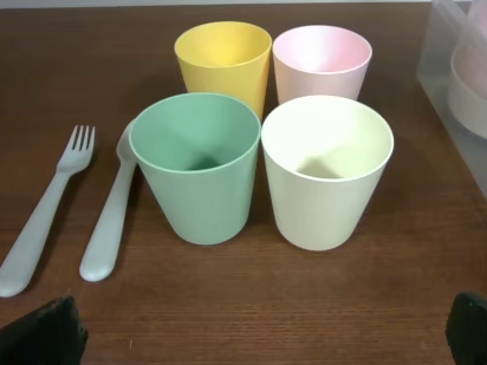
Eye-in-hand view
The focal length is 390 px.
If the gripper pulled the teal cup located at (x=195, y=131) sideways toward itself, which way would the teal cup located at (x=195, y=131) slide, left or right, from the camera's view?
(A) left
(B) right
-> (B)
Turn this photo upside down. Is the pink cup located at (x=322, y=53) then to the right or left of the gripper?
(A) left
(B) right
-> (A)
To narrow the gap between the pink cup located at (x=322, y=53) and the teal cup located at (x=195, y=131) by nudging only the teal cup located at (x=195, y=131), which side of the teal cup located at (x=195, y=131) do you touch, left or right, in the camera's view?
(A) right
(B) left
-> (B)
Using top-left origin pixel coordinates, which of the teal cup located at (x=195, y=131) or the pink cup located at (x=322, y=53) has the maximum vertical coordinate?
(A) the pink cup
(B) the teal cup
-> (B)
